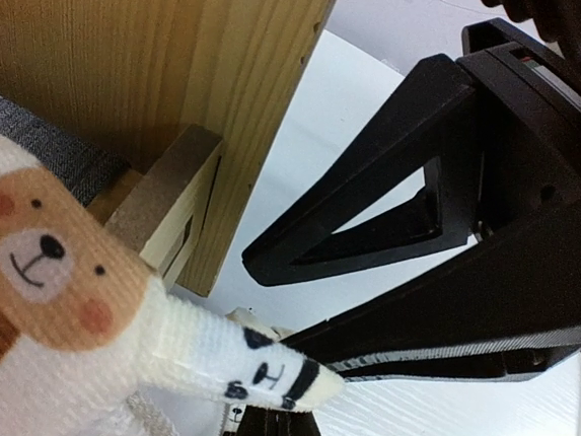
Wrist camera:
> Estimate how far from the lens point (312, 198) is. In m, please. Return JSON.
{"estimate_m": 0.087}
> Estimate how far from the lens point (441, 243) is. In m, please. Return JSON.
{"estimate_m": 0.111}
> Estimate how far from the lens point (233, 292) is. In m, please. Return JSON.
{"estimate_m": 0.166}
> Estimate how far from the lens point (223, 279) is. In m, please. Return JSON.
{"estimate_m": 0.168}
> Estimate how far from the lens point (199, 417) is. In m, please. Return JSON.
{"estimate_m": 0.126}
